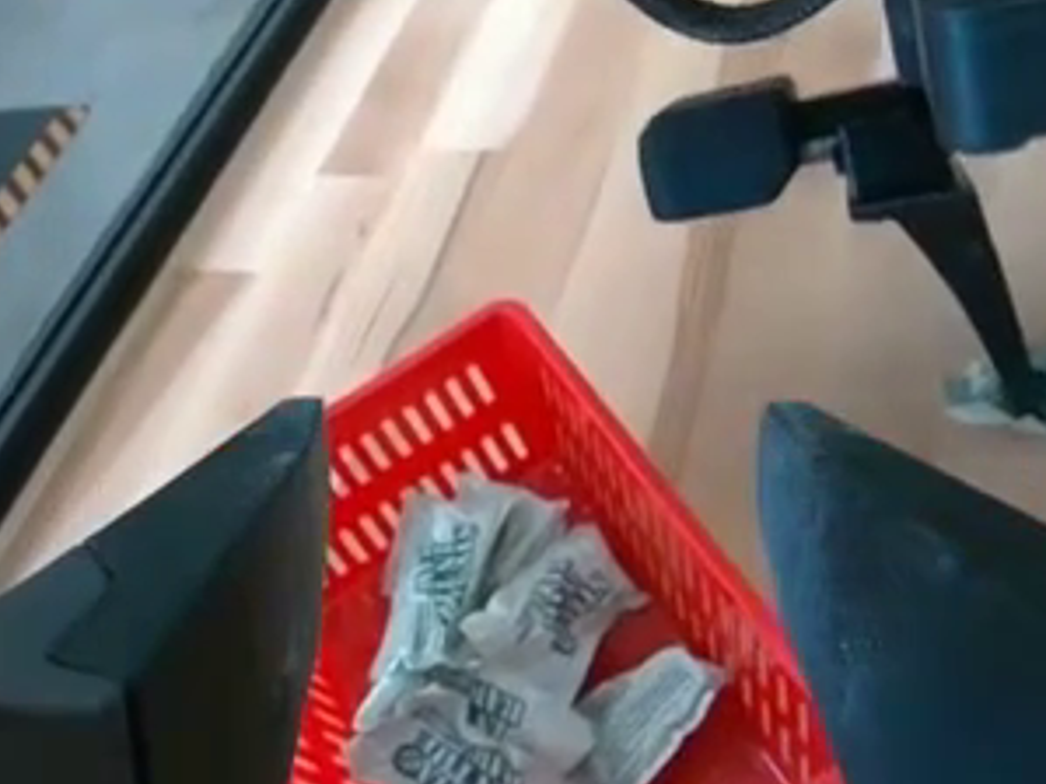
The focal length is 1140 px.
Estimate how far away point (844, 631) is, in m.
0.085
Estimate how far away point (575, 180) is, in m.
0.420
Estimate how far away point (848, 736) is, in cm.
8.5
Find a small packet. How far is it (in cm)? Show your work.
Position in the image: (540, 628)
Edges: (523, 576), (593, 654)
Size in the image = sqrt((593 - 523)^2 + (654 - 576)^2) = 105 px
True size: about 2.5 cm
Distance = focal length * true size / size in the image = 1140 * 2.5 / 105 = 27.1 cm
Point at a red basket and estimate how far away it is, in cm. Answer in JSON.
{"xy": [484, 404], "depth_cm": 32.4}
